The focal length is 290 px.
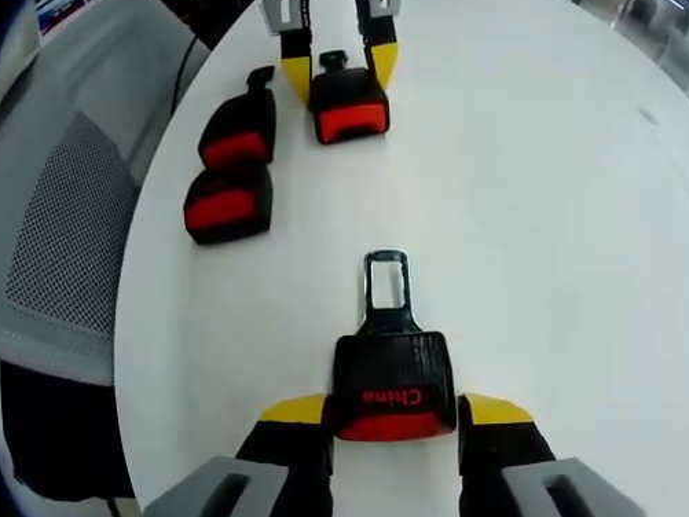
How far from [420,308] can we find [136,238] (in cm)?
21.1

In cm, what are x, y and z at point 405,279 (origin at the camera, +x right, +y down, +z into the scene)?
(3.0, 1.1, 14.4)

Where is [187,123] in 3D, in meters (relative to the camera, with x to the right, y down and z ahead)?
(-0.164, -0.139, 0.246)

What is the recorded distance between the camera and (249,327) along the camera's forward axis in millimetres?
148

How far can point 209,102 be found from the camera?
0.258m

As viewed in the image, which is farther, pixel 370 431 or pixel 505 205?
pixel 505 205

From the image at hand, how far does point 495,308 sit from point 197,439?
17.9 centimetres

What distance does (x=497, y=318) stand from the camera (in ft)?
0.450

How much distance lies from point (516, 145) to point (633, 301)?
155 mm

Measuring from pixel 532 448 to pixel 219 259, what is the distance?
0.588 feet

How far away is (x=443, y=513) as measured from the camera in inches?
3.73

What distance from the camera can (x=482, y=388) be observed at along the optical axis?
0.122m

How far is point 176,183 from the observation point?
0.205m

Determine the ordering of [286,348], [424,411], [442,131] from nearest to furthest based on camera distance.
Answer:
[424,411] → [286,348] → [442,131]

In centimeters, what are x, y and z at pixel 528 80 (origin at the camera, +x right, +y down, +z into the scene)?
(19.3, -20.4, 23.1)

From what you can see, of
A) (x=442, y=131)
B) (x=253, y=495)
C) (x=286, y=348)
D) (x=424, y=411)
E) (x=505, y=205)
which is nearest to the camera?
(x=253, y=495)

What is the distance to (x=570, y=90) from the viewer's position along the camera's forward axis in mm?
228

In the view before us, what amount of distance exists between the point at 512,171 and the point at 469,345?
13.5 centimetres

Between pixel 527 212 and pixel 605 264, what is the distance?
7.2 centimetres

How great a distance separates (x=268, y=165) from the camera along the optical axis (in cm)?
20.0

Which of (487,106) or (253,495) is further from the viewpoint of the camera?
(487,106)

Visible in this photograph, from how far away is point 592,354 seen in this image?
0.391ft

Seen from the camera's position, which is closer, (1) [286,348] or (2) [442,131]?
(1) [286,348]
